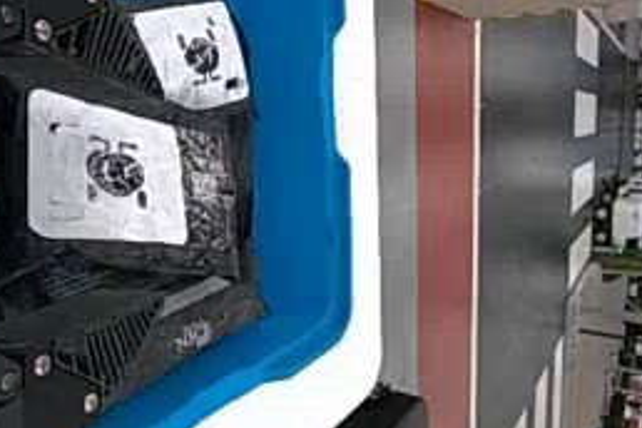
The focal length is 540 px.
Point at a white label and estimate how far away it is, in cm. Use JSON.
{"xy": [103, 153], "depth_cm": 24.2}
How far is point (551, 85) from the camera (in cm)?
517.5
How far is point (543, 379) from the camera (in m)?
5.421
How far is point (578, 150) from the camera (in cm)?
663.6
